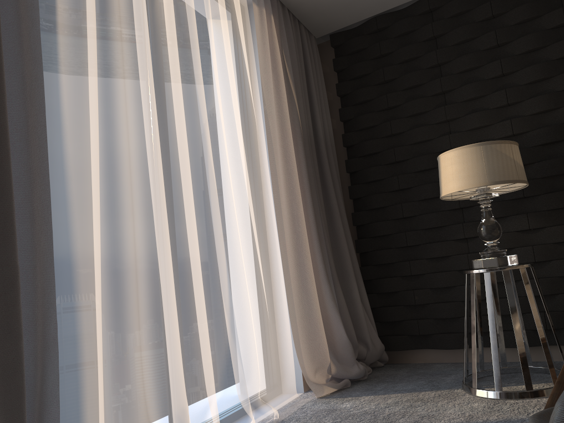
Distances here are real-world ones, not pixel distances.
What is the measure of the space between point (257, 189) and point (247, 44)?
870 mm

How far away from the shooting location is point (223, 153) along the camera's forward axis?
2.38 m

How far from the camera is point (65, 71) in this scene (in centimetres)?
166

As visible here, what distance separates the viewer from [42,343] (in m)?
1.31

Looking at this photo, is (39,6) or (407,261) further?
(407,261)

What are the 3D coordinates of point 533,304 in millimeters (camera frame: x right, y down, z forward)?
(1217, 451, 2258)

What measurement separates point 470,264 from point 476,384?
905mm

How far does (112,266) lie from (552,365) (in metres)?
1.96

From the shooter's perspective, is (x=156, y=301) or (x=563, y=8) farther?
(x=563, y=8)

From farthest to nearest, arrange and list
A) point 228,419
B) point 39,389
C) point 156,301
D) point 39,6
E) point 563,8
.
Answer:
point 563,8 > point 228,419 > point 156,301 > point 39,6 > point 39,389

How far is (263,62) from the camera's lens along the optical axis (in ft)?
9.54

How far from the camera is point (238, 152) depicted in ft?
8.27

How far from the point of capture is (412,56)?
332 centimetres

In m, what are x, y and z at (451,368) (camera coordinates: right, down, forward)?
(1.06, 0.99, 2.97)

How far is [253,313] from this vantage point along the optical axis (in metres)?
2.47

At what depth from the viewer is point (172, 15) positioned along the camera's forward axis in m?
2.13

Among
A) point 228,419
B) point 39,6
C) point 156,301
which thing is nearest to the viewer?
point 39,6

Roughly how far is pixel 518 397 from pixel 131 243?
181 cm

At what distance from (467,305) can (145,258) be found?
1707mm

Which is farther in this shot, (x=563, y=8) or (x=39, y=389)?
(x=563, y=8)

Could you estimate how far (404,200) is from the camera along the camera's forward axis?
334 cm

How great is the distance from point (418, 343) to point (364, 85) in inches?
74.3

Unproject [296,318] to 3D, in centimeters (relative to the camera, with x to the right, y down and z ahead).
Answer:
(9, 61, 279)
